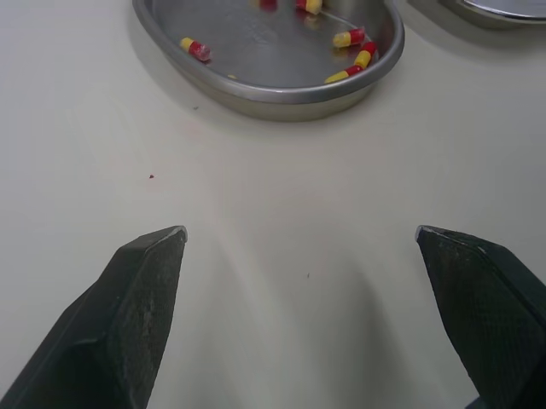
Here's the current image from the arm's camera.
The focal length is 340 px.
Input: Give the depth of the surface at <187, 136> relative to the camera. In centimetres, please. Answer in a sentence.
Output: The surface at <187, 136> is at a depth of 16.1cm.
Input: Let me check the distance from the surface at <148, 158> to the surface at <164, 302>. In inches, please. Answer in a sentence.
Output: The surface at <148, 158> and the surface at <164, 302> are 3.6in apart.
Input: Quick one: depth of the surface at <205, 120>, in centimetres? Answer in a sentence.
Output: Relative to the camera, the surface at <205, 120> sits at a depth of 16.6cm.
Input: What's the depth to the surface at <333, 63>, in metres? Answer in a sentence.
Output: The surface at <333, 63> lies at roughly 0.186m from the camera.
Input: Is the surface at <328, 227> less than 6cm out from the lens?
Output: no
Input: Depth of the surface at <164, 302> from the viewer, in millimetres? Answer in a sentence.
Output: The camera sees the surface at <164, 302> at a depth of 81mm.
